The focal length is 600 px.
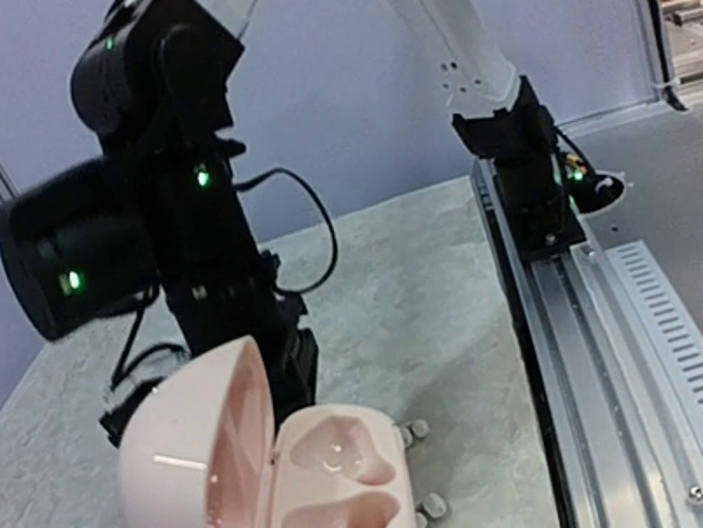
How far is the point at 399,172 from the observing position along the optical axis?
2.746ft

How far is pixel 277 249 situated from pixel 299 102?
0.673 feet

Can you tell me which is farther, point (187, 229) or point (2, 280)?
point (2, 280)

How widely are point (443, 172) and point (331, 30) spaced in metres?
0.253

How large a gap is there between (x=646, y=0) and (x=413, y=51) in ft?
1.067

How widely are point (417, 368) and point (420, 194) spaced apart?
33.9cm

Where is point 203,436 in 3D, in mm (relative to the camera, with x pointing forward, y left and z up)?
(72, 19, -22)

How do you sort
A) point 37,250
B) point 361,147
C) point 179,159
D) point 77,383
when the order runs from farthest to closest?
1. point 361,147
2. point 77,383
3. point 179,159
4. point 37,250

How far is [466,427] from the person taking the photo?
1.380 ft

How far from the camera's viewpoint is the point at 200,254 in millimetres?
288

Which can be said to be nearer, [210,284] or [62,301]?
[62,301]

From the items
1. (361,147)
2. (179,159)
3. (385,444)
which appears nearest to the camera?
(385,444)

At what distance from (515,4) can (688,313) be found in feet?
1.567

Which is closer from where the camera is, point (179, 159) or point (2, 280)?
point (179, 159)

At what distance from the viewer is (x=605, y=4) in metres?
0.694

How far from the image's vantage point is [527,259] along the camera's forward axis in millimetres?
564

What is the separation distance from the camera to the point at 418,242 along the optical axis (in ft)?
2.224

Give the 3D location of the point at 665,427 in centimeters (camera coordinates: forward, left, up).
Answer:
(34.3, -20.6, -10.5)

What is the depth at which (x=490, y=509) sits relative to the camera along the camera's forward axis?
1.154 feet

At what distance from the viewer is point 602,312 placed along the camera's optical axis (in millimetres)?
459

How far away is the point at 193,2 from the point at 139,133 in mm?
71

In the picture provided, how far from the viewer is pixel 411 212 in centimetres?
75.0

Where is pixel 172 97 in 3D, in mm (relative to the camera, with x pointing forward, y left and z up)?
(259, 82, 77)
